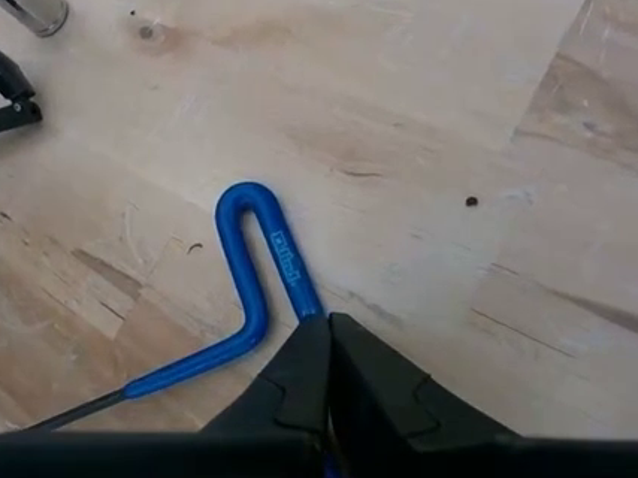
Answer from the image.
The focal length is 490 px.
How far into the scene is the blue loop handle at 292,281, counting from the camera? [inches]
Roughly 3.5 in
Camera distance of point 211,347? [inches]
Roughly 3.5 in
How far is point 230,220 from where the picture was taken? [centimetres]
Roughly 9.5 cm
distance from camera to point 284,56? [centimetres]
Roughly 10.1 cm
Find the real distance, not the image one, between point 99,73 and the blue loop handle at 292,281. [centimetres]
Roughly 6.7 cm
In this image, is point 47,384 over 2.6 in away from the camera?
Yes
